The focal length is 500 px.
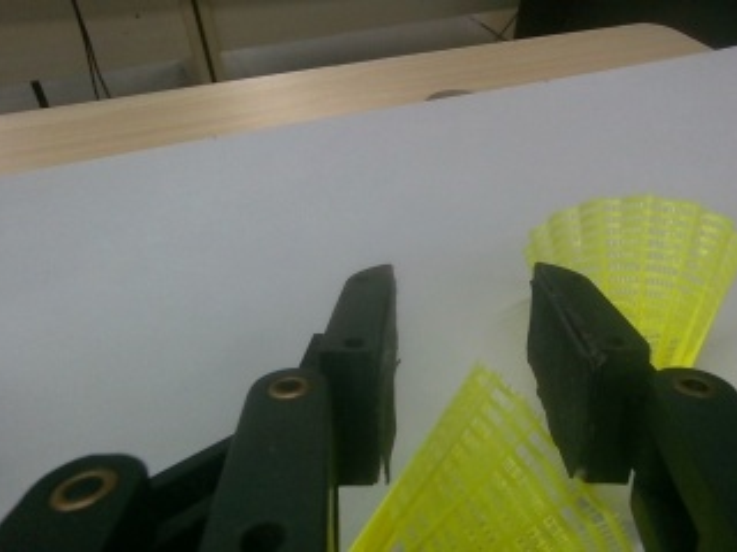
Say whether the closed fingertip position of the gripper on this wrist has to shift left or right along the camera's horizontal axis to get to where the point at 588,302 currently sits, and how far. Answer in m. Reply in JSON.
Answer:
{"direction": "right", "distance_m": 0.017}

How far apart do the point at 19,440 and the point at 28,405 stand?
1.1cm

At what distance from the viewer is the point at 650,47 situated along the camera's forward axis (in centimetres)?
39.2

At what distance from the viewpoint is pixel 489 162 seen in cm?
24.7

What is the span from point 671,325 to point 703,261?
2.1cm

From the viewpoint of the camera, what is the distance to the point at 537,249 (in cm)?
15.6

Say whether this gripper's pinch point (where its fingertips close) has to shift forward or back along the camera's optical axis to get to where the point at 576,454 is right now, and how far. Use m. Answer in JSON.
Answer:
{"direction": "back", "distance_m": 0.036}

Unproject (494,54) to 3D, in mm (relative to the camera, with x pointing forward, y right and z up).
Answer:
(379, 98, 173)

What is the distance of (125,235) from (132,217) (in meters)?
0.01

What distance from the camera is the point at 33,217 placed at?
0.22m

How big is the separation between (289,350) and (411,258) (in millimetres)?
62

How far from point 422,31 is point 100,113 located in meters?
1.32

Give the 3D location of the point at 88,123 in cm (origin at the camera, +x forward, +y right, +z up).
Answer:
(31.4, -16.6, 9.2)

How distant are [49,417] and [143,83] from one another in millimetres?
1308

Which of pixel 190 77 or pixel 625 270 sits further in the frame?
pixel 190 77

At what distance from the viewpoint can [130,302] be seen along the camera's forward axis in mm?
189

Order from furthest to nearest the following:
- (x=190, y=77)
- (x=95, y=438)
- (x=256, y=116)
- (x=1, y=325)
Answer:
(x=190, y=77), (x=256, y=116), (x=1, y=325), (x=95, y=438)

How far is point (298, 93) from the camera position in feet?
1.11

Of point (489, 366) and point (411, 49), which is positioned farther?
point (411, 49)

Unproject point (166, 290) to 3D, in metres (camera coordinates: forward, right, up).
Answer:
(0.193, -0.074, -0.006)

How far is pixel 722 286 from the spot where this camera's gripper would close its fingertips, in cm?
8.5

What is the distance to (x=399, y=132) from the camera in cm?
26.5

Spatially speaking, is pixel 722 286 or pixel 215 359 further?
pixel 215 359

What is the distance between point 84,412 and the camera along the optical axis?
0.527 ft

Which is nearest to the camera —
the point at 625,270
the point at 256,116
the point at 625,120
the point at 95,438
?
the point at 625,270

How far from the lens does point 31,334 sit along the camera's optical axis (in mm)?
181

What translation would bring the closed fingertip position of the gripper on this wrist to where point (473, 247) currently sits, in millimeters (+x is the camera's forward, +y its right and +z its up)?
(94, 24, 20)
